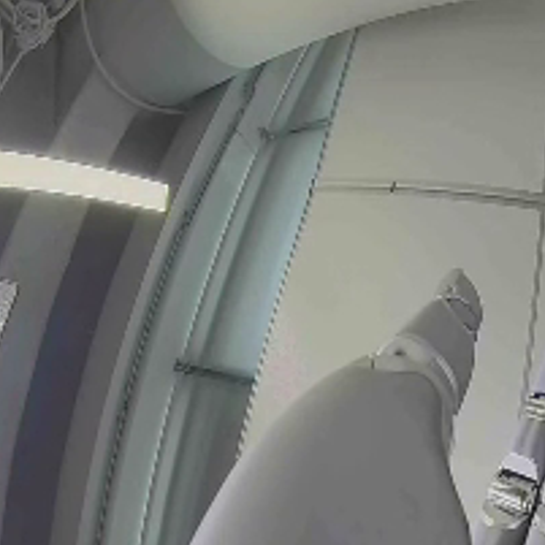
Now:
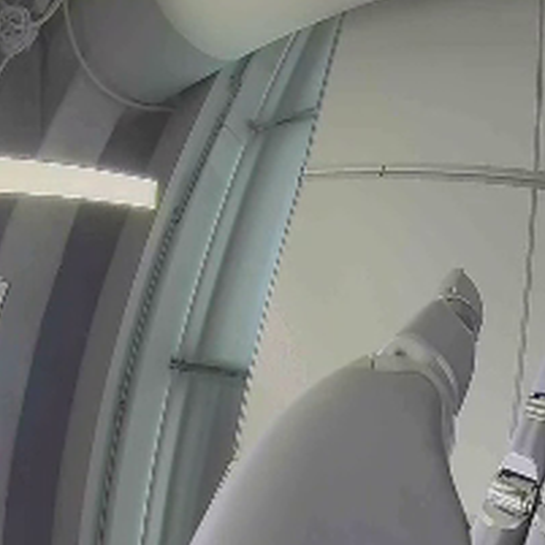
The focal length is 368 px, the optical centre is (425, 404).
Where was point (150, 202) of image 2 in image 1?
[160, 204]
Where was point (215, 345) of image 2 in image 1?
[221, 351]
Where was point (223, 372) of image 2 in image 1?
[228, 378]
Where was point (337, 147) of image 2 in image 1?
[348, 161]
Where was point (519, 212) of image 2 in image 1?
[527, 235]
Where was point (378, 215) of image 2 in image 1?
[387, 231]
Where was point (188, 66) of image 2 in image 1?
[202, 71]
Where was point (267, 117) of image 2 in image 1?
[279, 126]
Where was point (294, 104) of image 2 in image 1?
[306, 114]
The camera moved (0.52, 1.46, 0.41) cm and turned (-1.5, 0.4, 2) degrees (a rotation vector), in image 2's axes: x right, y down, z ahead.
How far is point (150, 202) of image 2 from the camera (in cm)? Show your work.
Same point in image 1: (160, 204)
Lens distortion: too large to triangulate
Depth by eye ≈ 147.9 cm
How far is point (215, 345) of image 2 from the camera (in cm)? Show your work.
Same point in image 1: (221, 351)
Lens distortion: too large to triangulate
Depth by eye ≈ 170.8 cm
